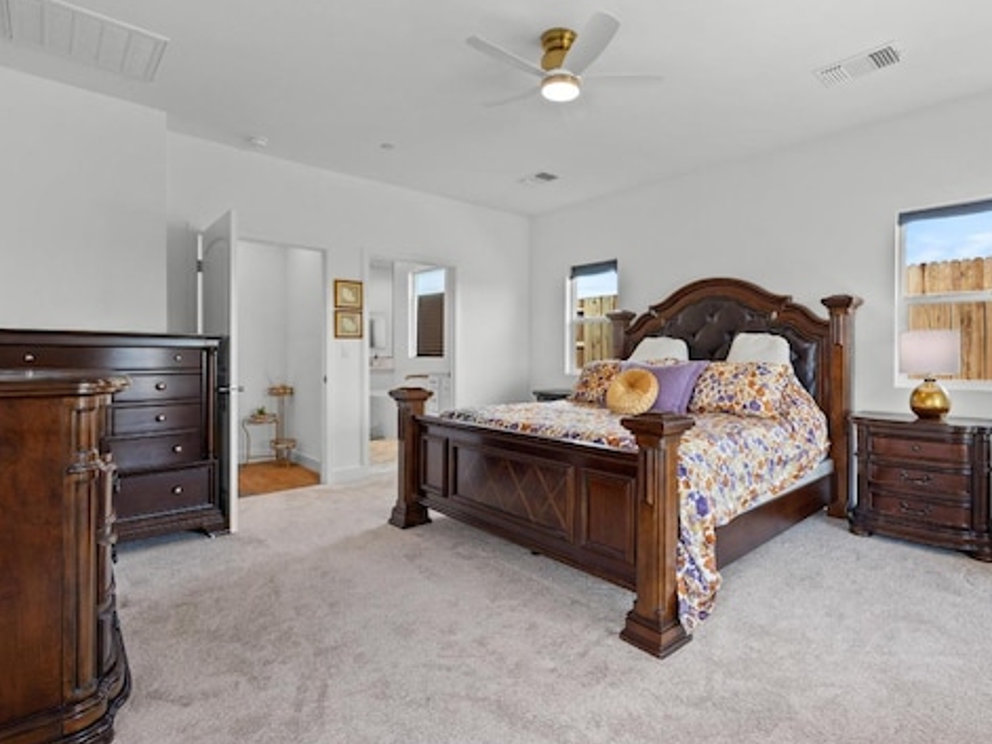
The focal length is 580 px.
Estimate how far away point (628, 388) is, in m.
3.422
